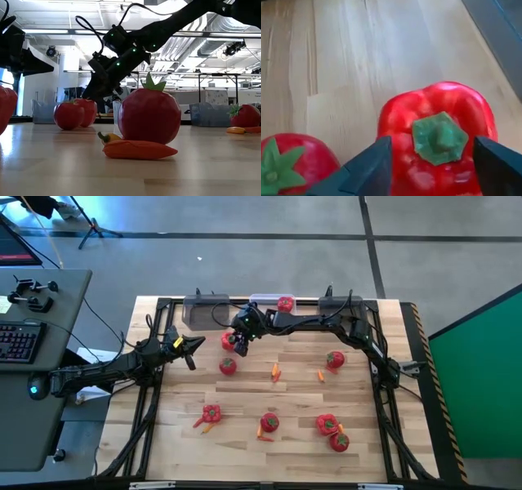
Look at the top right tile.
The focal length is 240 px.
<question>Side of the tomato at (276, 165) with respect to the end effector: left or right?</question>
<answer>left</answer>
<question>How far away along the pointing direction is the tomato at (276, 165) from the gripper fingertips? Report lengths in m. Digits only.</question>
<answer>0.021</answer>
